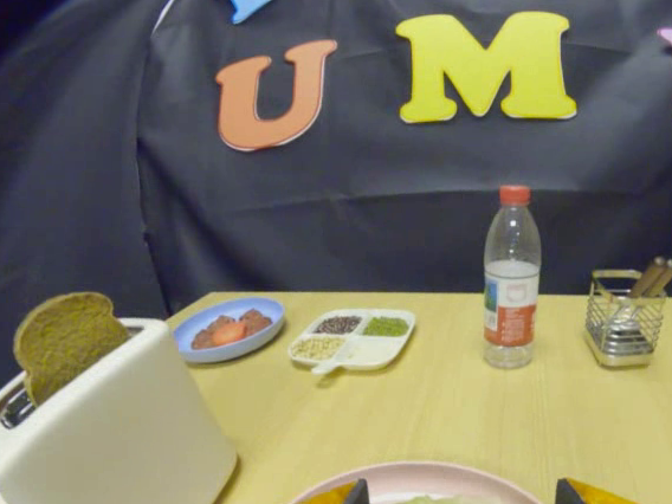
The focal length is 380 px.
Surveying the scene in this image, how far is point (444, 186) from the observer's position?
0.745m

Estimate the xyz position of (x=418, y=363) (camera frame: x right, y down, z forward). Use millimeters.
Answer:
(100, 161, 452)

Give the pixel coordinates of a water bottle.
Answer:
(511, 279)

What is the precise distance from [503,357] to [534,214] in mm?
420

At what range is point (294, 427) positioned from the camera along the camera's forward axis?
36.4 cm

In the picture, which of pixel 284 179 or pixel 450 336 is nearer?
pixel 450 336

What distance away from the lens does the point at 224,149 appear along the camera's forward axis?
0.898 m

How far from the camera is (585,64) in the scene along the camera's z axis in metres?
0.576

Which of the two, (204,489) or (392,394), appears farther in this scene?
(392,394)

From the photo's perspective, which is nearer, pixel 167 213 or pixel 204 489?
pixel 204 489

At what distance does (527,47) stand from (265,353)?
0.816 meters

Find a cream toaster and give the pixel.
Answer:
(108,456)

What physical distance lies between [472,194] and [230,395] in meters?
0.600

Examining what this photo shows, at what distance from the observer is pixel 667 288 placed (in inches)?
23.19

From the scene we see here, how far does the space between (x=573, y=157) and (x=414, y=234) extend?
0.374 metres

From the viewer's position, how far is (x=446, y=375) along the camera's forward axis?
414 mm

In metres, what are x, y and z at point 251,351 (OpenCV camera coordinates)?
(-0.138, 0.165, 0.565)

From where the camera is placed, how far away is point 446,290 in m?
0.782

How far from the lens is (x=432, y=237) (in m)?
0.771

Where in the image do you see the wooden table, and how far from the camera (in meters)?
(534, 407), 0.317 meters
